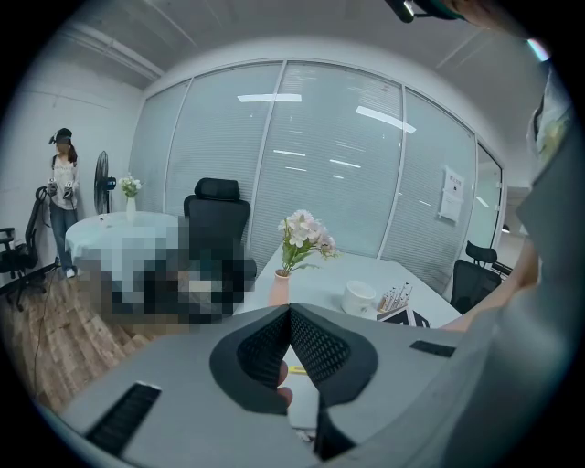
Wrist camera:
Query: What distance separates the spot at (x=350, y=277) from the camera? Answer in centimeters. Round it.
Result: 67 centimeters
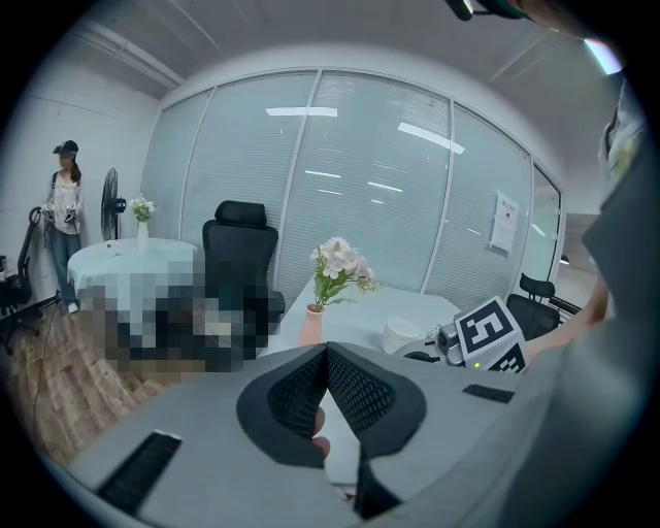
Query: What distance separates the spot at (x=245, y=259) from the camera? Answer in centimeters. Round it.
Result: 99 centimeters
